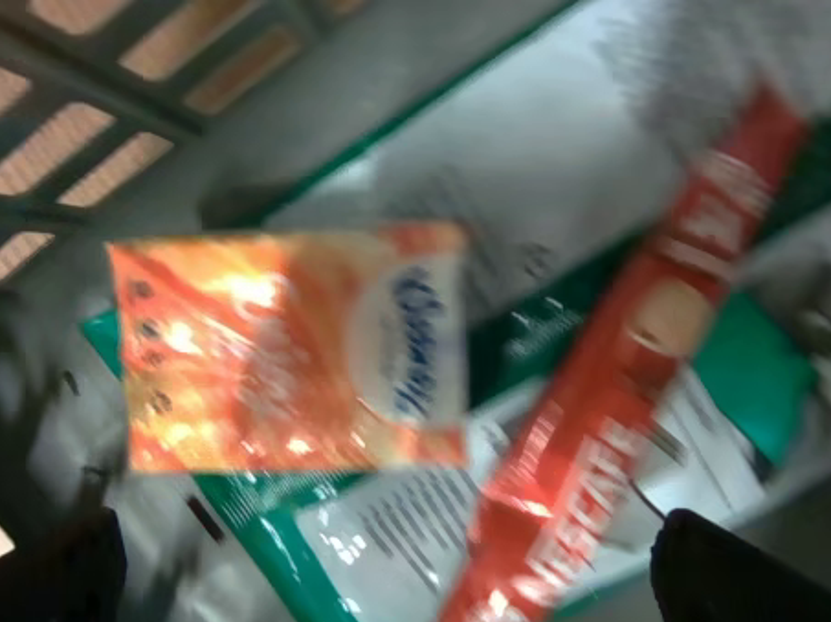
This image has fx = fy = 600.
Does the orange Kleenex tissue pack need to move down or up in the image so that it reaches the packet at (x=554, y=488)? Down.
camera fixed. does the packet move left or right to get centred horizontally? Left.
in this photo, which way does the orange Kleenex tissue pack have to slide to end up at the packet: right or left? Right.
